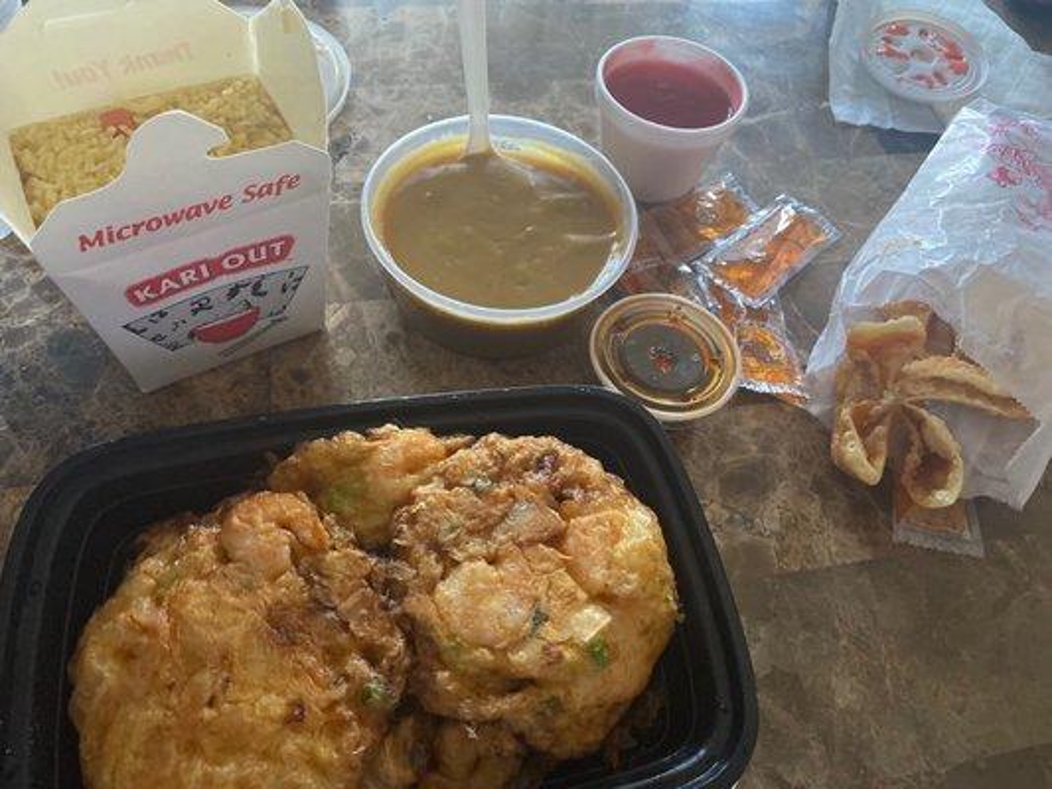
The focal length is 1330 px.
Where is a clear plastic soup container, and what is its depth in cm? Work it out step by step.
Position in the image: (478, 318)
Edges: (417, 328), (589, 144)
Size in the image = √((589 - 417)² + (328 - 144)²) = 252 px
Real size ≈ 10.4 cm
Depth = focal length · real size / size in the image = 1330 · 10.4 / 252 = 54.9 cm
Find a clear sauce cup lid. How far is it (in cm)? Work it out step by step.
Position in the image: (666, 356)
Edges: (595, 326), (737, 385)
Size in the image = √((737 - 595)² + (385 - 326)²) = 154 px
Real size ≈ 6.5 cm
Depth = focal length · real size / size in the image = 1330 · 6.5 / 154 = 56.1 cm
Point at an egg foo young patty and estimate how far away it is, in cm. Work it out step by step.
Position in the image: (531, 592)
Edges: (488, 438), (579, 754)
Size in the image = √((579 - 488)² + (754 - 438)²) = 329 px
Real size ≈ 10.6 cm
Depth = focal length · real size / size in the image = 1330 · 10.6 / 329 = 42.9 cm
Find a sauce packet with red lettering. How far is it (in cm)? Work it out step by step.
Position in the image: (768, 249)
Edges: (715, 281), (822, 215)
Size in the image = √((822 - 715)² + (281 - 215)²) = 126 px
Real size ≈ 5.9 cm
Depth = focal length · real size / size in the image = 1330 · 5.9 / 126 = 62.3 cm
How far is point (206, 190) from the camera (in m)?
0.456
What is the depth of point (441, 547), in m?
0.431
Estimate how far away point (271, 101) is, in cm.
52.3
